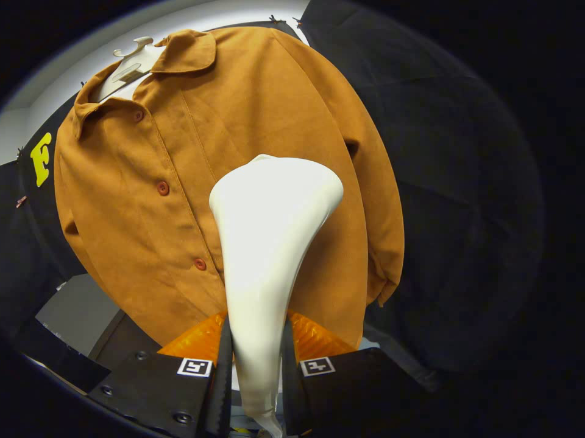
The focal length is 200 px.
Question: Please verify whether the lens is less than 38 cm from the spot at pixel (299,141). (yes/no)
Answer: yes

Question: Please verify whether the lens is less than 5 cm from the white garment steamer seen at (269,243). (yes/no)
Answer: no

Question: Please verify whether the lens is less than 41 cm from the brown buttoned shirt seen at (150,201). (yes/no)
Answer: yes

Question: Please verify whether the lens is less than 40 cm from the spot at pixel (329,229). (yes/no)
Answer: yes

